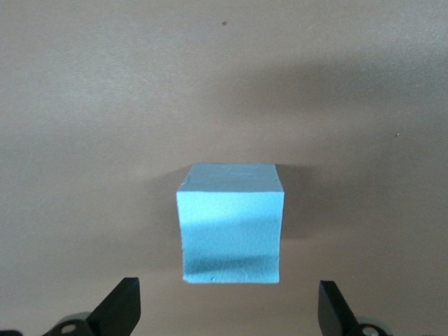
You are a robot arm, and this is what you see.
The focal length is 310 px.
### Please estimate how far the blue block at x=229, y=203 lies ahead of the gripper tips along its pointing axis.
0.9 cm

